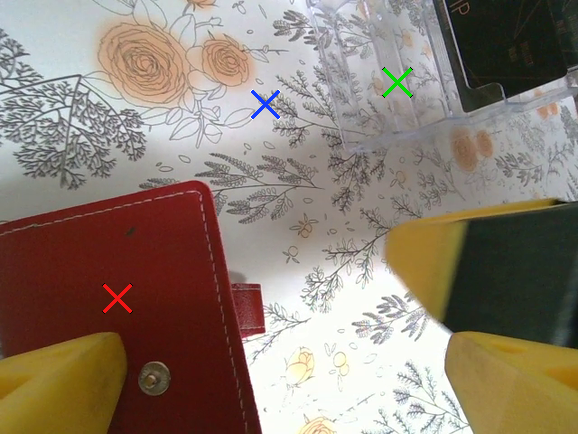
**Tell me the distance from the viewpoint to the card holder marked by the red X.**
9.6 centimetres

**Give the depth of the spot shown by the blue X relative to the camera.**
19.3 centimetres

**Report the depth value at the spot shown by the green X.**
26.7 centimetres

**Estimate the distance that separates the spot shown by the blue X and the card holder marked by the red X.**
13.3 centimetres

